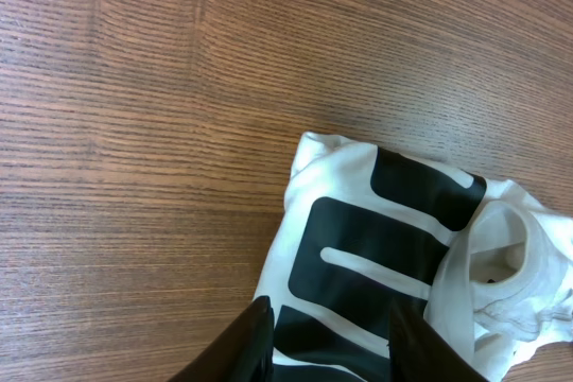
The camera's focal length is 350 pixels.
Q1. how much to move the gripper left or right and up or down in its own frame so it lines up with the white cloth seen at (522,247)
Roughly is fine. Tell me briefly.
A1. Shift 93 mm to the right and 26 mm down.

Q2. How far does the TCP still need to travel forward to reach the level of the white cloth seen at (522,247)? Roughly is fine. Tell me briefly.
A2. About 68 mm.

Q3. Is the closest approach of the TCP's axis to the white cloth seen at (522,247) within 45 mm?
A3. No

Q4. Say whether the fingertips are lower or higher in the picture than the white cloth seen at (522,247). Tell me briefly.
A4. The fingertips are lower in the picture.

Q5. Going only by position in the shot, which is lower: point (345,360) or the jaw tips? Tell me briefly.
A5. In the shot, point (345,360) appears lower than the jaw tips.

